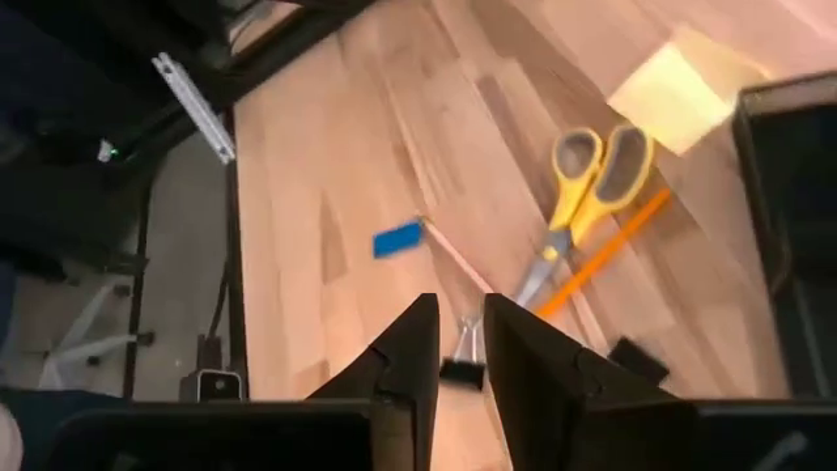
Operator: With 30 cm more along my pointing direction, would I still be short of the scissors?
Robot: Nope
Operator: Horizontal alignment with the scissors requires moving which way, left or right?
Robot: Right
